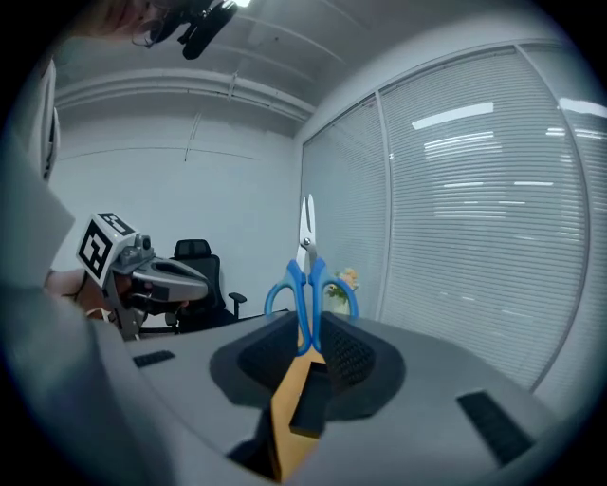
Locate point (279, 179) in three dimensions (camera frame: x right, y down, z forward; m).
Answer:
(-0.350, -0.812, 1.765)

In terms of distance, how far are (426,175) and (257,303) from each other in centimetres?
207.6

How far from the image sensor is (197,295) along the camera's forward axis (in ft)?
0.52

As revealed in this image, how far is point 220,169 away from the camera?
4.530 feet

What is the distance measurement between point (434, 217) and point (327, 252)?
0.87 m

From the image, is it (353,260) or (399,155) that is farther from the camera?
(353,260)

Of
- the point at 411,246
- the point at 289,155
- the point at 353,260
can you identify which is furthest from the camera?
the point at 289,155

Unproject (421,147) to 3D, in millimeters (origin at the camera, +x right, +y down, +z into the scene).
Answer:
(636, -521, 574)

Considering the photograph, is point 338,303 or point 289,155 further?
point 289,155

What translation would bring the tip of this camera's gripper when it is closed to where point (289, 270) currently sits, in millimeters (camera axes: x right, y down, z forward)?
(-8, -28, 21)

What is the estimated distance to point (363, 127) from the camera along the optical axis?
88.8 centimetres

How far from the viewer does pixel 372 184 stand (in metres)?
0.88

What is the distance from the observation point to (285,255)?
1.89 m

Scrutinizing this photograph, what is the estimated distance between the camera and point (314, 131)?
1367mm

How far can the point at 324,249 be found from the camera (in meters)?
1.32

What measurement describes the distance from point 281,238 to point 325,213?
77.3 cm

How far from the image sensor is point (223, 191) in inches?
56.48

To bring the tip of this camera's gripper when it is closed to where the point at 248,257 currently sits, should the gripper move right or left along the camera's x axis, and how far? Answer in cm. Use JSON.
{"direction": "left", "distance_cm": 68.2}

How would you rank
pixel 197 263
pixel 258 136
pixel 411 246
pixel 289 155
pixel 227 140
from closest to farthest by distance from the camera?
1. pixel 411 246
2. pixel 197 263
3. pixel 227 140
4. pixel 258 136
5. pixel 289 155

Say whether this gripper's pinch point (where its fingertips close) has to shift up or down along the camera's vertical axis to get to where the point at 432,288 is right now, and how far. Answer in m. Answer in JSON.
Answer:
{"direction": "down", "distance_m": 0.182}

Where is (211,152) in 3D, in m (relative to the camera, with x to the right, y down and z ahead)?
(-1.071, -1.020, 1.297)

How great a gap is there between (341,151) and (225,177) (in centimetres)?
127.4

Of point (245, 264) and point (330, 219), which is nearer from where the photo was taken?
point (330, 219)

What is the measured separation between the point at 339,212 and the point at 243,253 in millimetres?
1184

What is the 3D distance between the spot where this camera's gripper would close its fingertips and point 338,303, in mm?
679

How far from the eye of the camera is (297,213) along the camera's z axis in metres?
1.73

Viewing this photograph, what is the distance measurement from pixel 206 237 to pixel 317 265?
66.21 inches
